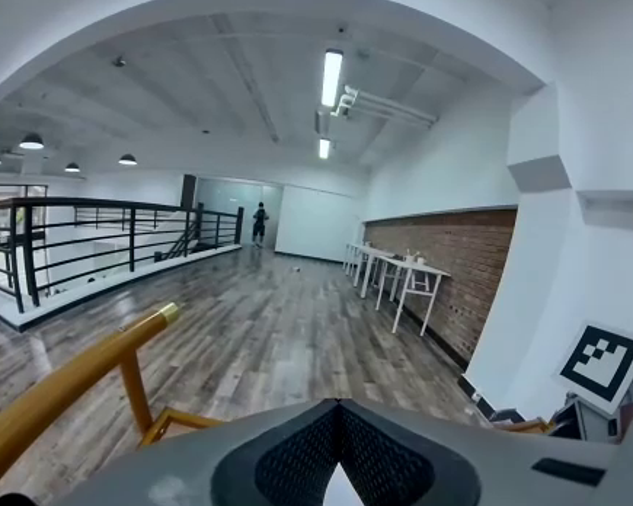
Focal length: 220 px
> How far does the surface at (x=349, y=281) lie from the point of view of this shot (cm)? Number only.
444.8
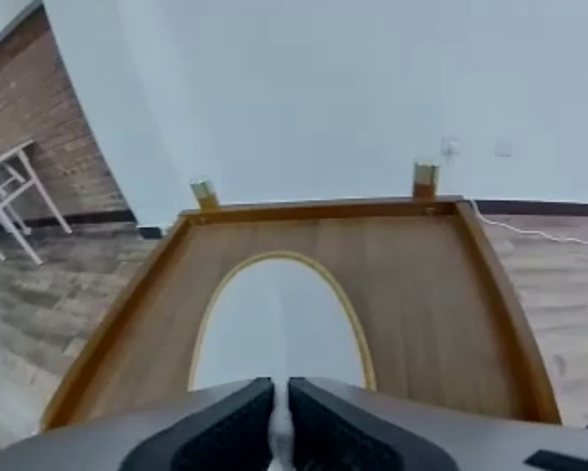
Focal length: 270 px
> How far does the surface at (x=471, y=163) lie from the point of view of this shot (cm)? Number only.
113.7
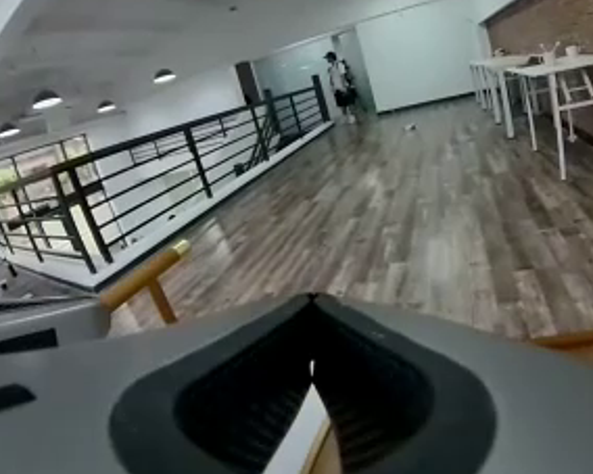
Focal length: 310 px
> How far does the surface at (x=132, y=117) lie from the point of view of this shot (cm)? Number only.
510.2
